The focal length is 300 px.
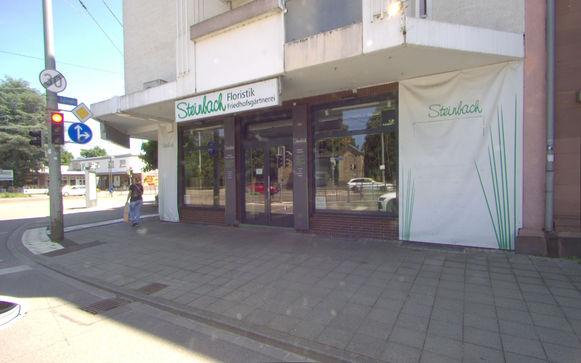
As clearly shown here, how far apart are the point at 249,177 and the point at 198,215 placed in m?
2.10

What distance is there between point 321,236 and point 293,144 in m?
2.28

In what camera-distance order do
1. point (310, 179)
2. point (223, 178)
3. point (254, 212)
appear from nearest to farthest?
point (310, 179), point (254, 212), point (223, 178)

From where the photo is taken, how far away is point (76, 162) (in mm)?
70073

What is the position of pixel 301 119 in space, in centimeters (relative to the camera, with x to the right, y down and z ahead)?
(26, -159, 731)

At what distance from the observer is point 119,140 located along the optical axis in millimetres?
11124

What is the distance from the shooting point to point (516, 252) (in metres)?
5.29

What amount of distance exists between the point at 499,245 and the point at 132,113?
376 inches

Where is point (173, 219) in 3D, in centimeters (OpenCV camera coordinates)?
(-394, 105, 996)

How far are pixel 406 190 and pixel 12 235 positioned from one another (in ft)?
37.5

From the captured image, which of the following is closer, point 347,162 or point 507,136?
point 507,136

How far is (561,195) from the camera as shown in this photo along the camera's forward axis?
4.99 metres

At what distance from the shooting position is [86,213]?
14.5 m

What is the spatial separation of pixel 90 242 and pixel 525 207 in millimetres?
9656

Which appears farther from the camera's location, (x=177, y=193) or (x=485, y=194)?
(x=177, y=193)

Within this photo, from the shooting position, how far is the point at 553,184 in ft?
16.1

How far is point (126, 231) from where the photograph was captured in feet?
28.9

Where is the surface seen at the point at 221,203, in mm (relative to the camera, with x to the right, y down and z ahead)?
(-2156, 491, 9215)

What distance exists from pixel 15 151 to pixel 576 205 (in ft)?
223

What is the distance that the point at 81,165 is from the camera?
7025cm

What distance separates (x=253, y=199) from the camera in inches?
332

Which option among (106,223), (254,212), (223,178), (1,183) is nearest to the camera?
(254,212)
